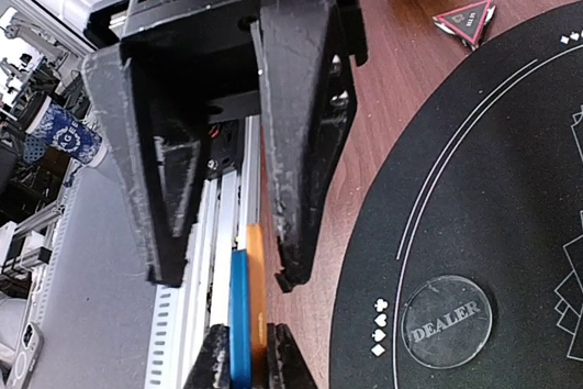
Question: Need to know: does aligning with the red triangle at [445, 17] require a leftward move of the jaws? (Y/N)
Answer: N

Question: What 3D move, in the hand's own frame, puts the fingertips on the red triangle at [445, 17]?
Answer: right by 199 millimeters; up by 72 millimeters; forward by 282 millimeters

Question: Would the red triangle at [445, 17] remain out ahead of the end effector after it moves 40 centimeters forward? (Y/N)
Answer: N

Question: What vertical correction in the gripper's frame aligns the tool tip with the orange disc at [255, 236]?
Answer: up by 23 millimeters

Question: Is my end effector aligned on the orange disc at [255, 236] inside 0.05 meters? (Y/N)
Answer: Y

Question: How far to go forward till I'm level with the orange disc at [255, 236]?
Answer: 18 millimeters

